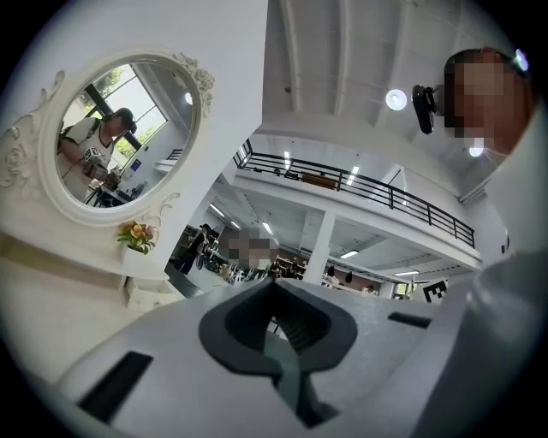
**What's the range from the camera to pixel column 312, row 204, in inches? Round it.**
97

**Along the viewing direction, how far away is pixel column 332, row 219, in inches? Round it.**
89

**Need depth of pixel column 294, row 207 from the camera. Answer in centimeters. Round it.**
284

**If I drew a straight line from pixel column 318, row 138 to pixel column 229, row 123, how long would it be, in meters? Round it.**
3.84

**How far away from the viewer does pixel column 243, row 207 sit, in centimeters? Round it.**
433

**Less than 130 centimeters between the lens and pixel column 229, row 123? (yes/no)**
yes

